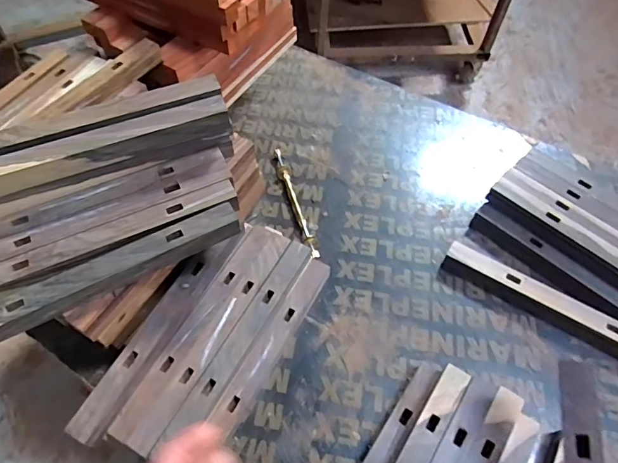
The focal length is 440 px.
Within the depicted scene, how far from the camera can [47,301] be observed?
1.482ft

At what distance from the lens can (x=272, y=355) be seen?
0.58 meters

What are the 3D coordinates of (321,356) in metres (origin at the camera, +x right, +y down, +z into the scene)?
(0.017, 0.172, 0.609)

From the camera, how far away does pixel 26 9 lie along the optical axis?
2.17m

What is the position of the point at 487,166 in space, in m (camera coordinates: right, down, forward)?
(0.310, -0.114, 0.795)

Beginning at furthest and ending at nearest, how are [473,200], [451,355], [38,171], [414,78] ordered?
[414,78] > [473,200] > [451,355] > [38,171]

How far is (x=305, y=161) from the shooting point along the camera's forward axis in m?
0.81

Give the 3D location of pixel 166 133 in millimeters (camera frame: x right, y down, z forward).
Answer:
(-172, -117, 528)

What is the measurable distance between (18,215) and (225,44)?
15.80 inches

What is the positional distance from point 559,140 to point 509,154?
1261 millimetres

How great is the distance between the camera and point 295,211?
73.1cm

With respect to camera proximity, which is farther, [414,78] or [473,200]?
[414,78]

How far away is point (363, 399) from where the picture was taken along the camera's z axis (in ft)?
1.90

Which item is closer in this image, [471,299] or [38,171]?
[38,171]

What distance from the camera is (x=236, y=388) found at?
55.3 cm

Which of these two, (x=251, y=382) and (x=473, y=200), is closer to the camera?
(x=251, y=382)

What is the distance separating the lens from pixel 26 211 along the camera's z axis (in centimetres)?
51.4

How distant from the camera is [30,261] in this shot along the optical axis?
480 millimetres

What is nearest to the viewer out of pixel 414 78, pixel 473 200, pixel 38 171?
pixel 38 171

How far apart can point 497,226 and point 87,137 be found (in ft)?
1.96

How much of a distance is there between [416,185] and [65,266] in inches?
21.93

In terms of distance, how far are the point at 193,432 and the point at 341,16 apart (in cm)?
191.9

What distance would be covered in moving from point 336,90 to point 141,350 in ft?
2.07
